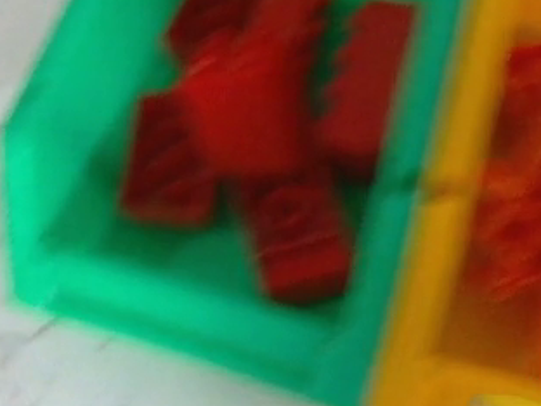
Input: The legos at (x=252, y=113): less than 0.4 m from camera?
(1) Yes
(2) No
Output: (1)
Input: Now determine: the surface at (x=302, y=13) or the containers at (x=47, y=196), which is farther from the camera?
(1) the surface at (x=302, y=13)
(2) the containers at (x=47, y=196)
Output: (1)
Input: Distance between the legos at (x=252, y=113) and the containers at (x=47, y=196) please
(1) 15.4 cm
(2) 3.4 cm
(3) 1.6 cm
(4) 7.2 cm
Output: (4)
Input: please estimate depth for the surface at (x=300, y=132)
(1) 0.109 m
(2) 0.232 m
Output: (2)
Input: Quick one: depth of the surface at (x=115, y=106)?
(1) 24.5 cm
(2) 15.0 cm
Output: (1)
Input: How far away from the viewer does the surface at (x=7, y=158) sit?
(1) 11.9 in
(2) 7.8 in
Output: (2)
